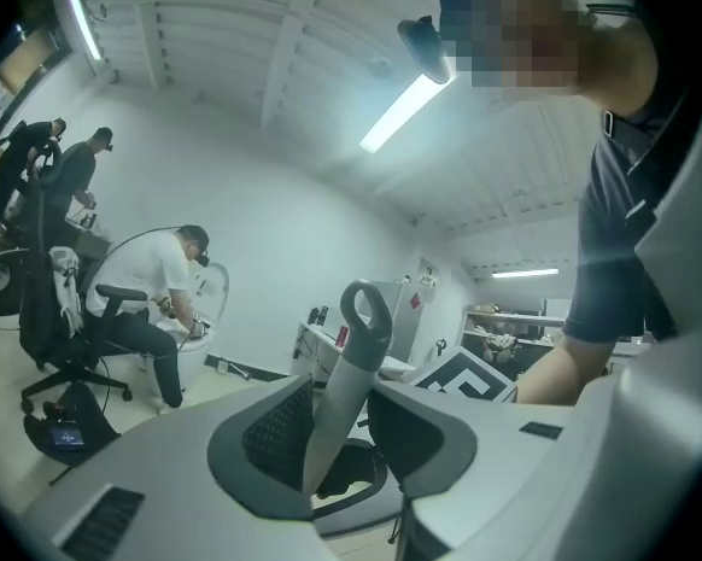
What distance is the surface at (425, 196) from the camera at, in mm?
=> 2436
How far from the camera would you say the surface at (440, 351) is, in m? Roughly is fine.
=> 2.78
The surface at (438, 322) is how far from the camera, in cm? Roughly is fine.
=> 288
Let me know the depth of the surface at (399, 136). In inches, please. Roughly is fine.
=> 65
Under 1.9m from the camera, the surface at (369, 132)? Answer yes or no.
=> yes
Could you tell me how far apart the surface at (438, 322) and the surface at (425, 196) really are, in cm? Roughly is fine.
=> 202
